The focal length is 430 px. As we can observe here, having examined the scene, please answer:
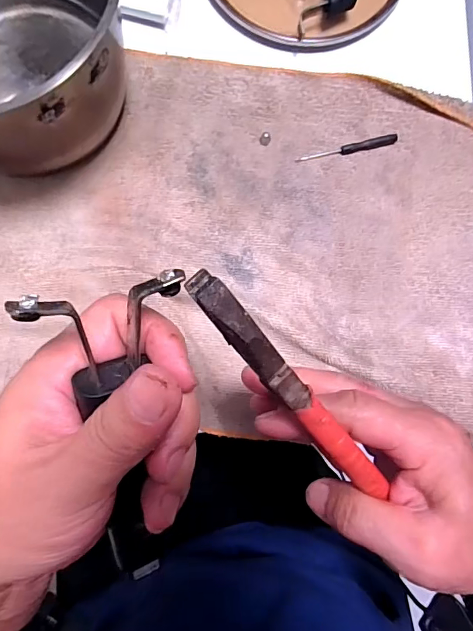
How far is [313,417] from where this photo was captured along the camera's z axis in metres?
0.197

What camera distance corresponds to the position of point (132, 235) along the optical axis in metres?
0.329

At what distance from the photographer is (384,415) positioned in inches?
8.21

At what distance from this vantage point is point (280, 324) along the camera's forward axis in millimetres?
320

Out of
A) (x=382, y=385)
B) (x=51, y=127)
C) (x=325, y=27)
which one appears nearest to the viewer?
(x=51, y=127)

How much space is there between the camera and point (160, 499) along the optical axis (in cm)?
17.1

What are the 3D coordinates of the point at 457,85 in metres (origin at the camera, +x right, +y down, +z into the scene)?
(0.179, -0.187, 0.360)

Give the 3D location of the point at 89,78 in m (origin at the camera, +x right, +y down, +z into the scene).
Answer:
(-0.089, -0.142, 0.261)

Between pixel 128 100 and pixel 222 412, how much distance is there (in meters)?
0.255

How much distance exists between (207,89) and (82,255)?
0.550ft

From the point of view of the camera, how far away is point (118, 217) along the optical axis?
1.083 feet

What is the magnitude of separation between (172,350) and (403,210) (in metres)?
0.259

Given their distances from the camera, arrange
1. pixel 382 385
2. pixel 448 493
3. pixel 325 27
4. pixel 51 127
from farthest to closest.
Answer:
pixel 325 27
pixel 382 385
pixel 51 127
pixel 448 493

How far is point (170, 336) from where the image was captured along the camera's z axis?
0.170 meters

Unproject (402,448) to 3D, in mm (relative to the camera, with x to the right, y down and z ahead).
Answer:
(79, 64, 204)

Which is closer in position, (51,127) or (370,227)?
(51,127)

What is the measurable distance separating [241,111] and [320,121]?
0.211 ft

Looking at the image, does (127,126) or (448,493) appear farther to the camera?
(127,126)

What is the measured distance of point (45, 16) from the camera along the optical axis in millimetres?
350

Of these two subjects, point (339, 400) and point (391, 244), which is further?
point (391, 244)

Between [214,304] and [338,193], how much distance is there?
0.742 ft

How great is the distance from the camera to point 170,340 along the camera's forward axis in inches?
6.67
